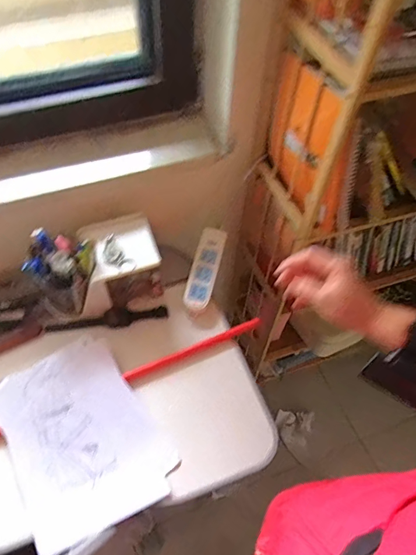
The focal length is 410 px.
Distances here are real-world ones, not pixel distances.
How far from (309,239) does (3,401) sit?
622mm

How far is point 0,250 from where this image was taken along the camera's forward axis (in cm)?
84.1

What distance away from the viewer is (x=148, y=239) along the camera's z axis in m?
0.763

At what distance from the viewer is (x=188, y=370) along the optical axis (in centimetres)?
74.6

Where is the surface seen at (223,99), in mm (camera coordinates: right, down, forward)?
(28, -333, 793)

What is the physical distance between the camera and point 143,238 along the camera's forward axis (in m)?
0.767

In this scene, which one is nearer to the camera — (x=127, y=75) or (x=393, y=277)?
(x=127, y=75)

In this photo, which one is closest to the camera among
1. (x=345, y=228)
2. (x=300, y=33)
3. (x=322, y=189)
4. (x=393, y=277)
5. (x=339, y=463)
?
(x=300, y=33)

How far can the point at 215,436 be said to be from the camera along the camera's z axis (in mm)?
691

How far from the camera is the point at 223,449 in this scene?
679 mm

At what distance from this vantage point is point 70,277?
733 millimetres

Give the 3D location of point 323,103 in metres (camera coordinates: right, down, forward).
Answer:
(0.165, -0.249, 0.612)

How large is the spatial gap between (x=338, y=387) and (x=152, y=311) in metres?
0.834

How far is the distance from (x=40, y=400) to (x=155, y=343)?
22.8 centimetres

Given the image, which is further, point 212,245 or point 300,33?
point 212,245

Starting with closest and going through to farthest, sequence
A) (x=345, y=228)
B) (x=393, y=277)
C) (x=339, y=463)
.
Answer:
1. (x=345, y=228)
2. (x=393, y=277)
3. (x=339, y=463)

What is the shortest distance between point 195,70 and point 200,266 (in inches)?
15.58

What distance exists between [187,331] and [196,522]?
0.770 meters

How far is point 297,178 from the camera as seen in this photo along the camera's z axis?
0.784m

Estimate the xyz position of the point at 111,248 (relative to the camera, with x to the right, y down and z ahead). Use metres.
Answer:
(-0.180, -0.053, 0.766)

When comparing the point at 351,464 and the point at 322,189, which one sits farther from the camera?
the point at 351,464

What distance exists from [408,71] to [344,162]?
0.142 m

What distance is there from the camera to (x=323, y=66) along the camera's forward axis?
0.591 meters
